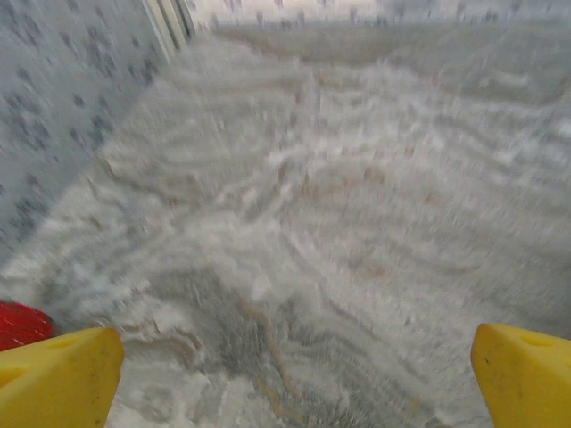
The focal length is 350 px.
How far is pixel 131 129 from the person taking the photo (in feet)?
1.038

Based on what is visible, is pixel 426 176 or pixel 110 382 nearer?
pixel 110 382

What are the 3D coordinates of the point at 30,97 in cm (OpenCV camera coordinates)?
(-22.0, -10.0, 29.4)

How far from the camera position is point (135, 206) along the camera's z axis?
255 mm

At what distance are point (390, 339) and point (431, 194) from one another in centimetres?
9.9

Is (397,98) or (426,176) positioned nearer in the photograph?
(426,176)

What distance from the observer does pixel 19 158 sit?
0.290 m

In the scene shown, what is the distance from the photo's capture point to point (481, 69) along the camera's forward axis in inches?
11.72

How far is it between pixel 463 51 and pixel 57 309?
1.252 ft

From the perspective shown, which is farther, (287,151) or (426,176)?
(287,151)

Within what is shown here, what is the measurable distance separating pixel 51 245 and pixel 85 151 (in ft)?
0.480

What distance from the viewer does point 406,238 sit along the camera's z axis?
20.6 cm

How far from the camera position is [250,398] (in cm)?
16.5

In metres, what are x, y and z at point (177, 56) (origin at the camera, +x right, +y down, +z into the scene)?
(-0.127, -0.179, 0.394)

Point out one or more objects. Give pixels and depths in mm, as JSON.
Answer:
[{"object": "red cylinder", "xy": [16, 324], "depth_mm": 173}]

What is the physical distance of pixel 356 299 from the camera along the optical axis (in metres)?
0.188

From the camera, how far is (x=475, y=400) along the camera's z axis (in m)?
0.151
